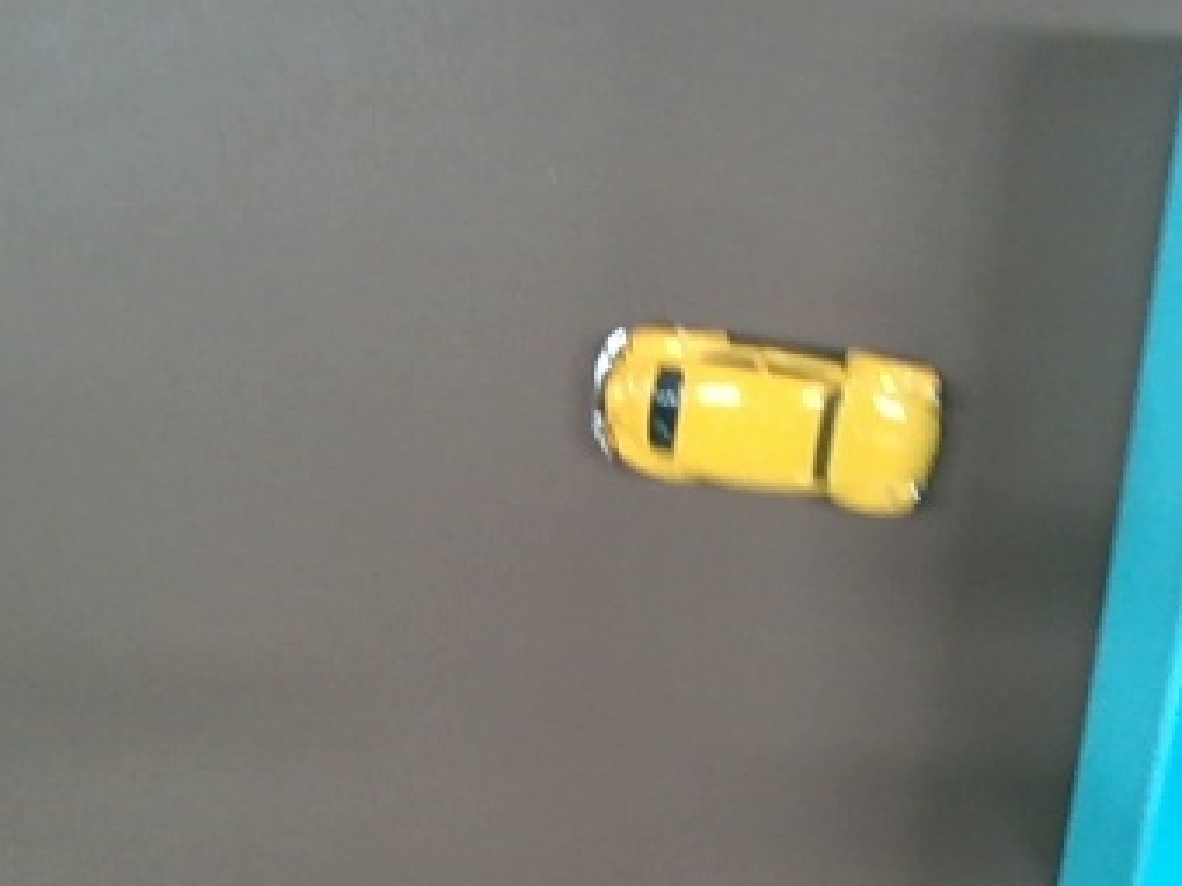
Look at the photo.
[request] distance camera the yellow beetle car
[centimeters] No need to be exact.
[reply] 41cm.
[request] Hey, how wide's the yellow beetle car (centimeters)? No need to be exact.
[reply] 5cm.
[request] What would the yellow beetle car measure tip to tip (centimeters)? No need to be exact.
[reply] 11cm.
